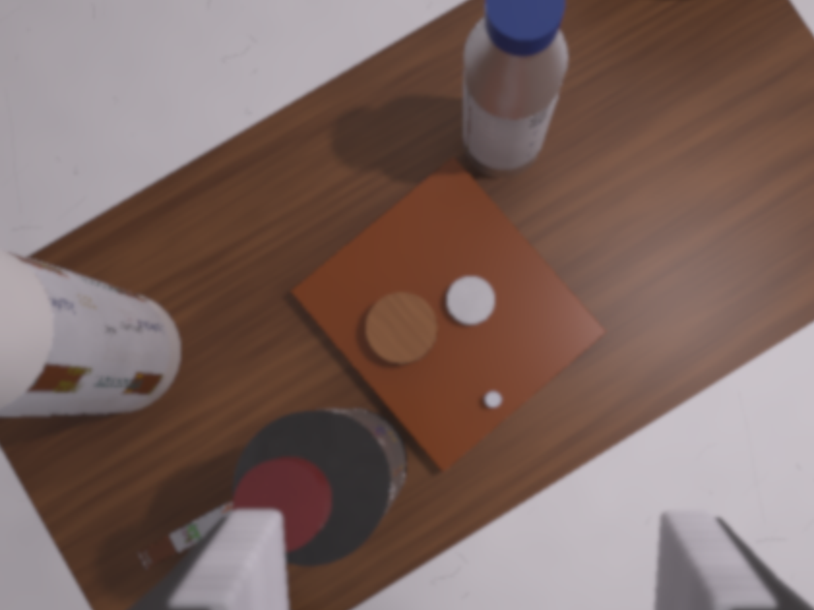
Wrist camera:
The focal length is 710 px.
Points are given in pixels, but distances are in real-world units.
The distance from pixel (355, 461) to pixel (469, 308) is 5.3 in.
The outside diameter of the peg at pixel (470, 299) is 1.0 in.
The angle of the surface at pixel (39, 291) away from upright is 0°.
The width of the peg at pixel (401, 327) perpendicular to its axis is 1.5 in.
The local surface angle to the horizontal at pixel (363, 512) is 61°.
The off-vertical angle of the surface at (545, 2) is 90°.
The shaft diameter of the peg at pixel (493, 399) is 0.3 in.
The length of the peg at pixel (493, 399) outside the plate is 0.3 in.
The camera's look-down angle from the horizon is 81°.
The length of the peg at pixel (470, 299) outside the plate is 0.3 in.
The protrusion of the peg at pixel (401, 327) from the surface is 0.5 in.
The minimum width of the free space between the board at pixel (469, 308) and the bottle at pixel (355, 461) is 0.2 in.
